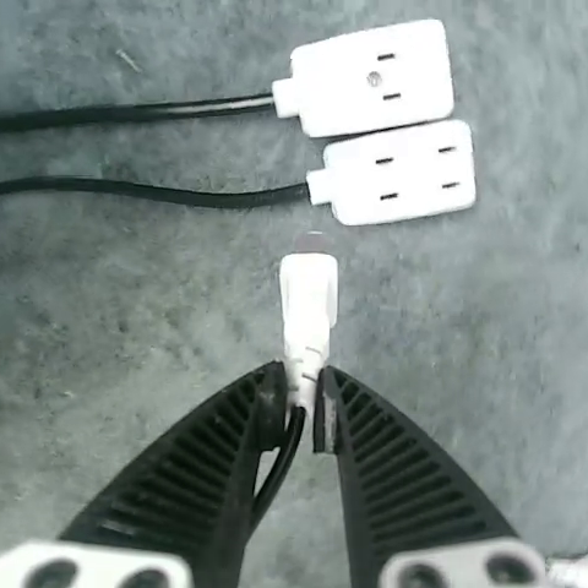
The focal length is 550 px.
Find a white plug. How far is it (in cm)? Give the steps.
Pixel: (376, 79)
Edges: (275, 97), (449, 66)
Size in pixels = √((449 − 275)² + (97 − 66)²) = 177 px
Physical size ≈ 5.8 cm
Distance from the camera = focal length × physical size ÷ size in pixels = 550 × 5.8 ÷ 177 = 18.0 cm
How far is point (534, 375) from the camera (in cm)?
24.1
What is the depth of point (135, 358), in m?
0.21
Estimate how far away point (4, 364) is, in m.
0.20
